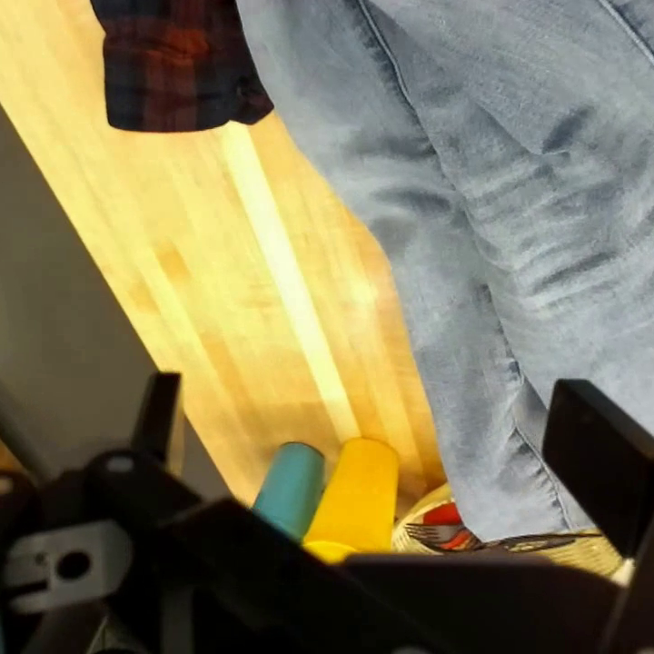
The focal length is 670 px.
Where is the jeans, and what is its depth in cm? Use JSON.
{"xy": [533, 134], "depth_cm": 34.6}
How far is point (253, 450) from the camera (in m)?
0.77
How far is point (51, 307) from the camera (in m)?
2.40
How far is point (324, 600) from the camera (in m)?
0.08
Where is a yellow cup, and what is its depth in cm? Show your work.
Position in the image: (351, 525)
Edge pixels: (321, 498), (395, 504)
Size in the image = √((395 - 321)² + (504 - 498)²) = 74 px
Actual size ≈ 7.2 cm
Distance = focal length · actual size / size in the image = 670 · 7.2 / 74 = 65.2 cm
